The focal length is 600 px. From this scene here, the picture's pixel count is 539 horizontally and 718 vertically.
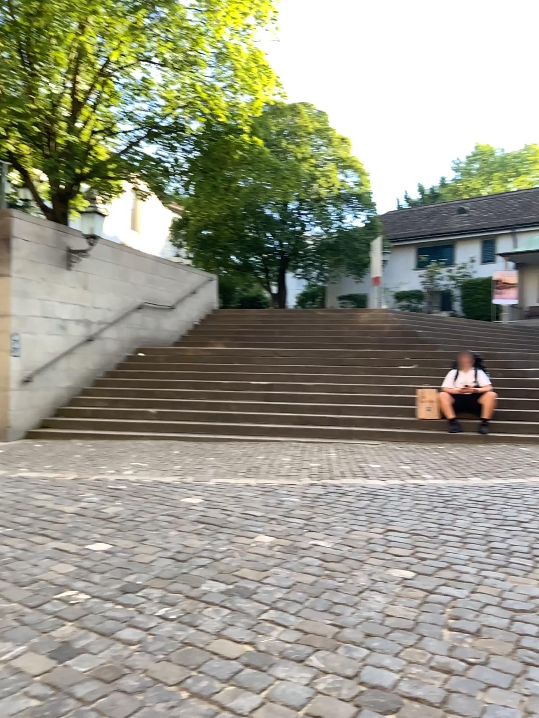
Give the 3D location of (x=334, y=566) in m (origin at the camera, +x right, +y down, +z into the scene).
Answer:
(0.39, 1.28, 3.55)

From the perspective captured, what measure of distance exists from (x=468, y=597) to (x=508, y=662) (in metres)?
0.63

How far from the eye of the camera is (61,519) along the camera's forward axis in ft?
15.5

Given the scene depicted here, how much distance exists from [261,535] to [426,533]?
46.1 inches

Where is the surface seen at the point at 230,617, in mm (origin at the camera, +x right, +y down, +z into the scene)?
(-182, 1269, 2848)

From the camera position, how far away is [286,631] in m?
2.69

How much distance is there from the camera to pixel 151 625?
2.79 meters

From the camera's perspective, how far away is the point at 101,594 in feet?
10.4

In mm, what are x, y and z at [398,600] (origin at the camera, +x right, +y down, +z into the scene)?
(661, 1264, 3027)

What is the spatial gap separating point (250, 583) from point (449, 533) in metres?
1.66

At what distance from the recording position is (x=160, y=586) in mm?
3254

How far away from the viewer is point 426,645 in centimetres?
256

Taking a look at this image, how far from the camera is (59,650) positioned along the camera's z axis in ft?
8.42

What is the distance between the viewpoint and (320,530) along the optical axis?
14.2ft

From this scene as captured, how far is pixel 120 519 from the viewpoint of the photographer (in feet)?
15.3
